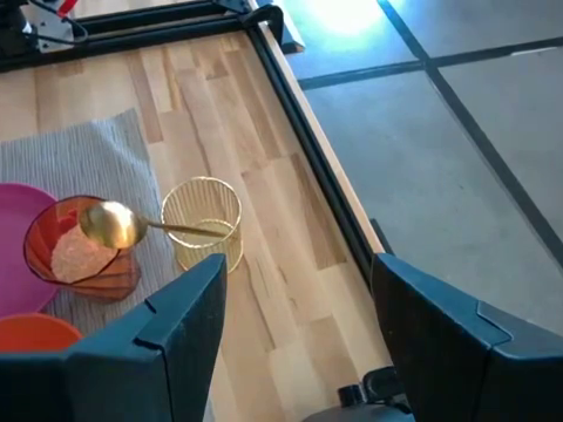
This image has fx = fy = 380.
<question>If this image were spun half a turn, would the gripper appear left of the orange cup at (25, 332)?
a: no b: yes</question>
<answer>b</answer>
<question>Nudging the orange cup so it sits nearer the image's vertical centre line means moving it which way, right or left?
a: left b: right</question>
<answer>b</answer>
